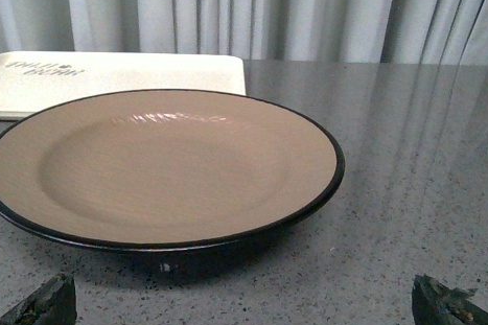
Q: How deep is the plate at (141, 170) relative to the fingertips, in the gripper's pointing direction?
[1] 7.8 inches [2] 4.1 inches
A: 1
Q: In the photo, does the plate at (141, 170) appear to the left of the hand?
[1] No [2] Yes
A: 2
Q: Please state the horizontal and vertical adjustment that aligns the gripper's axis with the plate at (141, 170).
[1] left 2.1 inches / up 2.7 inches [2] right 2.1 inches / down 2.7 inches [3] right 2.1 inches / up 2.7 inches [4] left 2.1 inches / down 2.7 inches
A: 4
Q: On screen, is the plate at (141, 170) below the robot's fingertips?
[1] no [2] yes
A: 1
